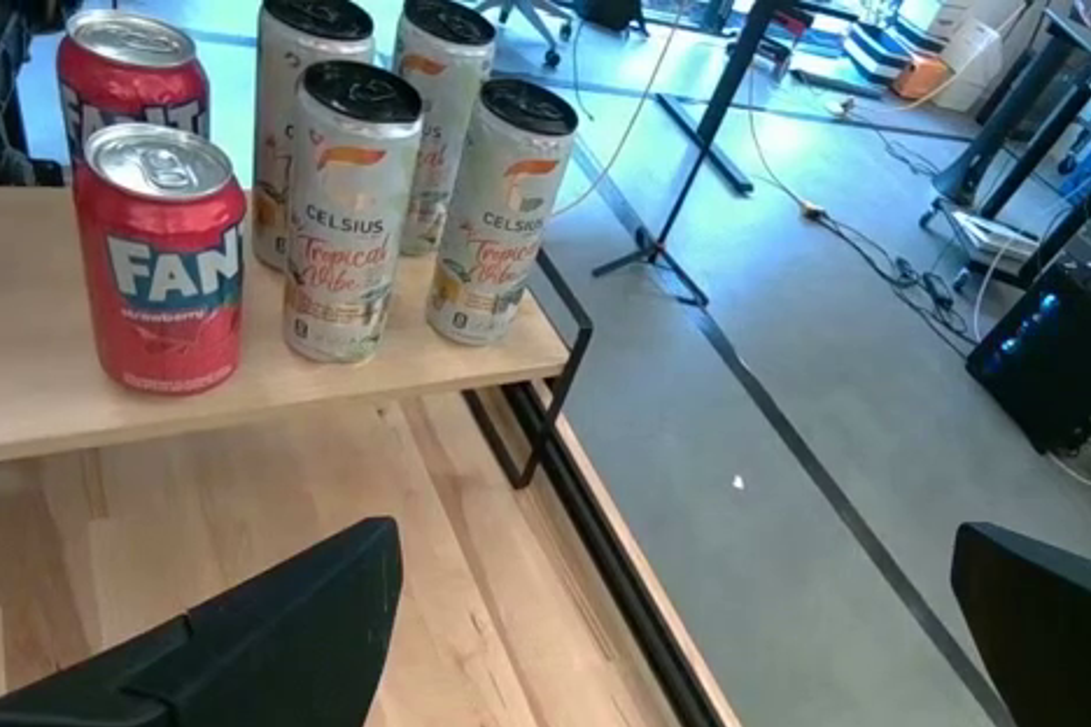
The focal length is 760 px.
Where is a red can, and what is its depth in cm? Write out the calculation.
Location: (131, 80)
Edge pixels: (61, 91), (198, 65)
Size in pixels = √((198 - 61)² + (91 - 65)²) = 139 px
True size ≈ 6.4 cm
Distance = focal length × true size / size in pixels = 760 × 6.4 / 139 = 35.0 cm
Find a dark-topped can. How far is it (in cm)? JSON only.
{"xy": [360, 103], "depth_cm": 34.1}
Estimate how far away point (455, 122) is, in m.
0.45
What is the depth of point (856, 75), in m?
5.04
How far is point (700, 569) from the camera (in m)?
1.76
